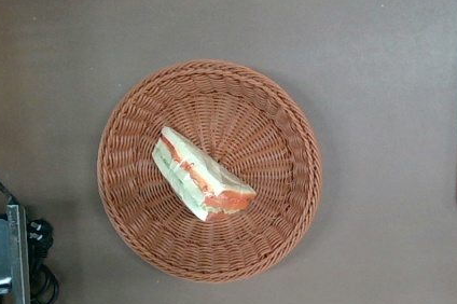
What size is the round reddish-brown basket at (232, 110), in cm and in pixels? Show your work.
Physical span ≈ 29.0 cm
Opposite edges: (98, 171), (320, 171)
Span in the image = 320 − 98 = 222 px
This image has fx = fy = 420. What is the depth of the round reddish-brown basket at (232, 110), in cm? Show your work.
Distance = focal length × physical span ÷ span in the image = 420 × 29.0 ÷ 222 = 54.9 cm
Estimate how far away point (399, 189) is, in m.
0.609
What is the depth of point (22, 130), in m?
0.582
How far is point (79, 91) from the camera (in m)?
0.573
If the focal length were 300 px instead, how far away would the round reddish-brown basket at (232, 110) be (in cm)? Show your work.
Distance = focal length × physical span ÷ span in the image = 300 × 29.0 ÷ 222 = 39.2 cm
